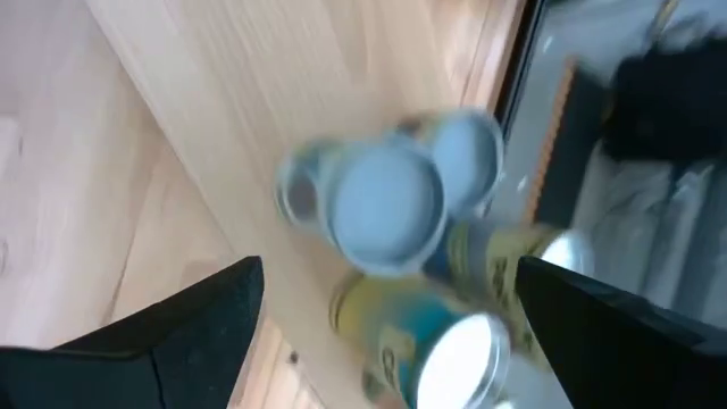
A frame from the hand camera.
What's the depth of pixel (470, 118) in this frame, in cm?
About 23.5 centimetres
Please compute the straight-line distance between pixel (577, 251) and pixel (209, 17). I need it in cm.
About 26.1 centimetres
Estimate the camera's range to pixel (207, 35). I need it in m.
About 0.195 metres
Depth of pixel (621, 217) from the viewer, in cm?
About 216.9 centimetres
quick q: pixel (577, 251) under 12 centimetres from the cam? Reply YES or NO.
NO
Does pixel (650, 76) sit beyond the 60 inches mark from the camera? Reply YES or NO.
YES
